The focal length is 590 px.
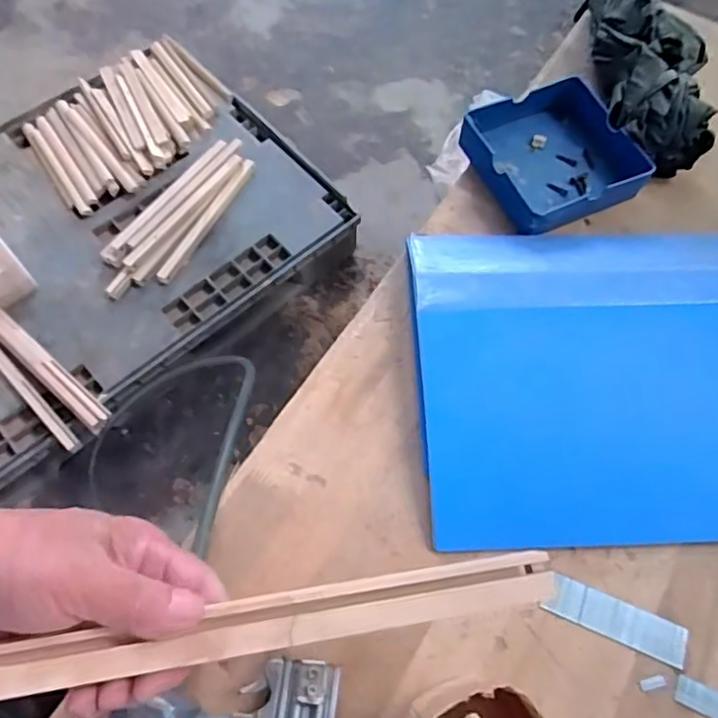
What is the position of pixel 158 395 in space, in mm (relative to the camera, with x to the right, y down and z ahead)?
(-446, 80, 1308)

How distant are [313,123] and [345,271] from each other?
1.677 feet

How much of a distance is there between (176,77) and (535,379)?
1368 mm

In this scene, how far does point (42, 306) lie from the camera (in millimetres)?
1246

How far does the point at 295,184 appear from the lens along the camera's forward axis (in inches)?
55.06

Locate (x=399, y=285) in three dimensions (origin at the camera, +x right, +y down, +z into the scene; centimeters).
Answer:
(3.7, -6.9, 54.8)

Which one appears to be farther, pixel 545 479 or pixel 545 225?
pixel 545 225

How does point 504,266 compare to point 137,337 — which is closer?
point 504,266

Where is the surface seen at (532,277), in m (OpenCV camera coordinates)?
(0.153, -0.072, 0.519)

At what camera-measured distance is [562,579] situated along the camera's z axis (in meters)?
0.444

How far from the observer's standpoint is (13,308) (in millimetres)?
1224

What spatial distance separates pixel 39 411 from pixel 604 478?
1091mm

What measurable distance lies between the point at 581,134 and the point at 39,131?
4.281 ft

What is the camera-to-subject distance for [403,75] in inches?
70.08

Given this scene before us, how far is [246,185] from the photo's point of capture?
1.363m

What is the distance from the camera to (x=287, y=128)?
168.2 cm

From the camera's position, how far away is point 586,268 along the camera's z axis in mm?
526

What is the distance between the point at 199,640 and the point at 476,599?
0.458ft

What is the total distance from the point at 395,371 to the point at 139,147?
115.4 centimetres

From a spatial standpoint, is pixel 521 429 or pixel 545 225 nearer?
pixel 521 429

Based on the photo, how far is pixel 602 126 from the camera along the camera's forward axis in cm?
60.1

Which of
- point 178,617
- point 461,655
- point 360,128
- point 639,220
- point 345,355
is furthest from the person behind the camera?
point 360,128

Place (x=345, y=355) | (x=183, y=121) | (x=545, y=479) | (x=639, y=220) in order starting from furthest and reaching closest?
(x=183, y=121), (x=639, y=220), (x=345, y=355), (x=545, y=479)
